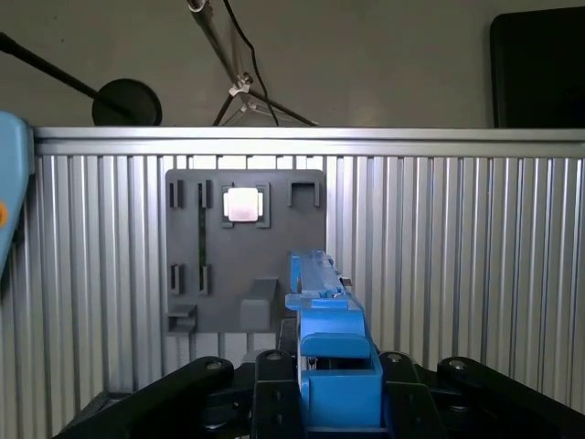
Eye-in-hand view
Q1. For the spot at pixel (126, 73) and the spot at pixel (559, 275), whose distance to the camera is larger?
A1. spot at pixel (126, 73)

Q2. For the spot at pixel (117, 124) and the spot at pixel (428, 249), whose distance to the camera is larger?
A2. spot at pixel (117, 124)

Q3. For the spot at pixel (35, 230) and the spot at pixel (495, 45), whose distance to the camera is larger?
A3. spot at pixel (495, 45)

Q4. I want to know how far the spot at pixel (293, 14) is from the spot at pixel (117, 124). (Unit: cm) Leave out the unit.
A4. 75

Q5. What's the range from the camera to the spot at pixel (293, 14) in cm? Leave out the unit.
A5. 130

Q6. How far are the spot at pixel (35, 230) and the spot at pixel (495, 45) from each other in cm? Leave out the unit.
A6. 145

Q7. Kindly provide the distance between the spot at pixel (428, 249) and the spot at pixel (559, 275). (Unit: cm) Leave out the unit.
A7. 18

